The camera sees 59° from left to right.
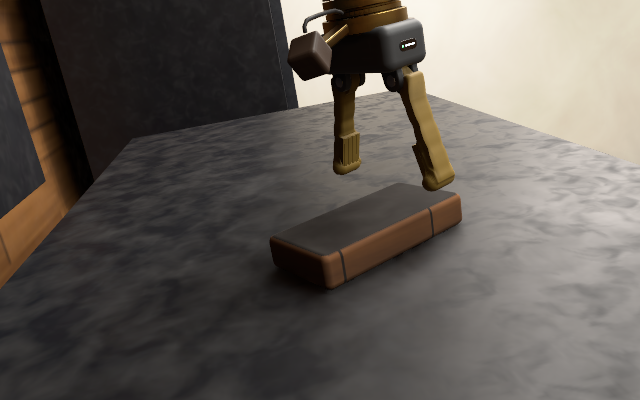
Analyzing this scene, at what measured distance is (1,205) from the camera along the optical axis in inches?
29.57

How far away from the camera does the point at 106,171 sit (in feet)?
3.186

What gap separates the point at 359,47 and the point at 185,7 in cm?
102.5

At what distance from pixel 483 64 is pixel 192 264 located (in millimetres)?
2399

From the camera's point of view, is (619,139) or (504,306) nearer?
(504,306)

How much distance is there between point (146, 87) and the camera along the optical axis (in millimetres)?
1383

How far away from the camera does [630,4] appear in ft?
8.729

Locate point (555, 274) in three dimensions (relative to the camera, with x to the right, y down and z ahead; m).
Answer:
(0.166, 0.053, 0.396)

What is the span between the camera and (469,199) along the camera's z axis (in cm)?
56.3

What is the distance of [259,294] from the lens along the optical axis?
1.443 feet

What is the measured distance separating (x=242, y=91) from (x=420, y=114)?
1034 millimetres

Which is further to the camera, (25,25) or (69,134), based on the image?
(69,134)

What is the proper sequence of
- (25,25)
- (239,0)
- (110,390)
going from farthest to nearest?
1. (25,25)
2. (239,0)
3. (110,390)

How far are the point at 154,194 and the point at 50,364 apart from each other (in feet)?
1.332

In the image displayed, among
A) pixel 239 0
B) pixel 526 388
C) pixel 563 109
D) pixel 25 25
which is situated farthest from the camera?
pixel 563 109

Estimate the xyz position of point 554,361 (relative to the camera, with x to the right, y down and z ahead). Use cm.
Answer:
(12.8, 8.8, 30.8)

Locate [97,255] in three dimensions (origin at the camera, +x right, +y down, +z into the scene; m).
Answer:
(-0.230, 0.057, 0.582)

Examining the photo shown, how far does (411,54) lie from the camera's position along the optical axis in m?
0.439

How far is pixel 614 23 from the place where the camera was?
2676mm

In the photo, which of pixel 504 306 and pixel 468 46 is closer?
pixel 504 306

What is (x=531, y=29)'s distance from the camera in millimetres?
2623

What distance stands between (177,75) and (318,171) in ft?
2.530

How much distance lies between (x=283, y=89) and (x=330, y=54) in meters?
1.044
